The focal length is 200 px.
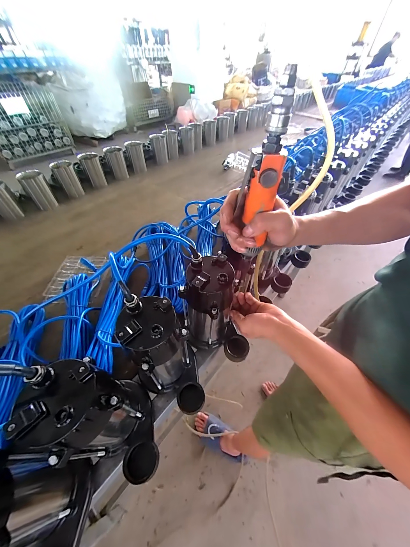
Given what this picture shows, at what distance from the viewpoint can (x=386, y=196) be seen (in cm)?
31.9

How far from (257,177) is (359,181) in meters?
1.226

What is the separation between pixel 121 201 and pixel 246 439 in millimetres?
1125

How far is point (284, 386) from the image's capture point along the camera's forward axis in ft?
1.770

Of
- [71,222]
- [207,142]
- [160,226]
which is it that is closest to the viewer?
[160,226]

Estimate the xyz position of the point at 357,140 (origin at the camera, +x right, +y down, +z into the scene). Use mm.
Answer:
(631, -552, 829)

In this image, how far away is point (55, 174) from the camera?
87.3cm

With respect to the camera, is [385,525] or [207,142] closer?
[385,525]

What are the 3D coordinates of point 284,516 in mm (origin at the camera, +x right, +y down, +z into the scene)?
(334, 1023, 843)

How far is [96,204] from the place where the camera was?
2.874 feet

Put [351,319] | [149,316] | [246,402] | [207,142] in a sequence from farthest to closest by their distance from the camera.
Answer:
[207,142]
[246,402]
[351,319]
[149,316]

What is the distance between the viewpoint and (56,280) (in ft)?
1.977

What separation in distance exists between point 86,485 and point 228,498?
35.00 inches

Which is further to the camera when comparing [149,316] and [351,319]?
[351,319]

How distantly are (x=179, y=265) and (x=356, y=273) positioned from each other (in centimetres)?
164.5

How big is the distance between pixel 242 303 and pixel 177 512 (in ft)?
3.451

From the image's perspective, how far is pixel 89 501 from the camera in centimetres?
32.1

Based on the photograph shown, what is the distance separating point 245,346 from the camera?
45.3cm

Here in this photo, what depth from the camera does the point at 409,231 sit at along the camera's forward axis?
336 mm

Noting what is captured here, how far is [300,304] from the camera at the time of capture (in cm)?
153.5

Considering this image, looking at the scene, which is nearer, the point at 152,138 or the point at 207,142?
the point at 152,138

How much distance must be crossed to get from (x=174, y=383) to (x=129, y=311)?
0.215 m

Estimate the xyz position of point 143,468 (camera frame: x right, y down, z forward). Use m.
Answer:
(-0.101, 0.318, 0.326)
